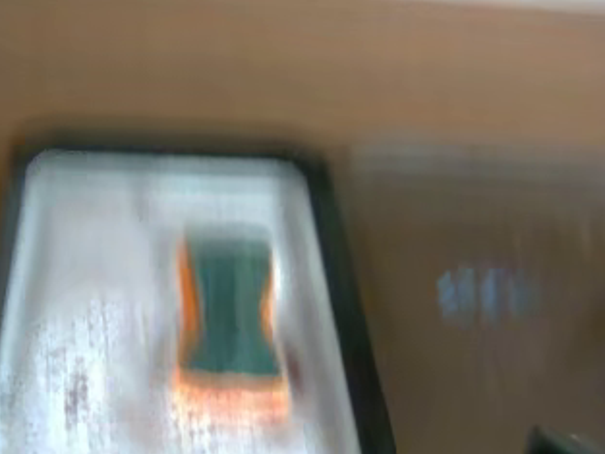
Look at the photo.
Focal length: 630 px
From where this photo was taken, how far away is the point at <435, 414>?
approximately 34.0 centimeters
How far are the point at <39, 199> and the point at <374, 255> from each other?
approximately 20.7 centimeters
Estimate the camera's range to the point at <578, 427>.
approximately 35.6 centimeters
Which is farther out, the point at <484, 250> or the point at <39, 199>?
the point at <484, 250>
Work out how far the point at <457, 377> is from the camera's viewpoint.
approximately 35.8 centimeters
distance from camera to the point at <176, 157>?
approximately 39.6 centimeters
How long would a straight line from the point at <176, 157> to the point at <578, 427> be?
approximately 27.7 centimeters
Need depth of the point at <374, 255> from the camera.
approximately 40.2 centimeters
